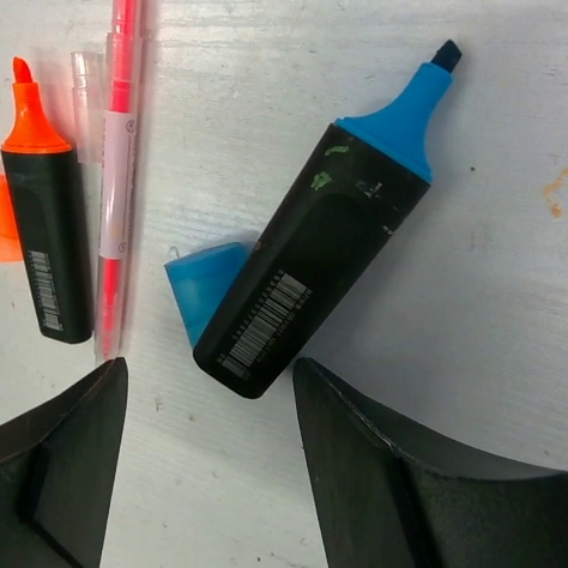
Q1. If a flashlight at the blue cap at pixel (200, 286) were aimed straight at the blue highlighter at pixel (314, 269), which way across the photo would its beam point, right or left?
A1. right

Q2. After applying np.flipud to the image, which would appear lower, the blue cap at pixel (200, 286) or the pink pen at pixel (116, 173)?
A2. the pink pen

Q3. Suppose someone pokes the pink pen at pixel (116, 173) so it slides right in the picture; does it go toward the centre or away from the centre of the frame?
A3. toward the centre

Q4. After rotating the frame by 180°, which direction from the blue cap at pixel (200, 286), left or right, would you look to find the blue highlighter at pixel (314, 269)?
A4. left

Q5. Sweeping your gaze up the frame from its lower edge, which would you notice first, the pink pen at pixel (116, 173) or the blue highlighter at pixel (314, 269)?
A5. the blue highlighter

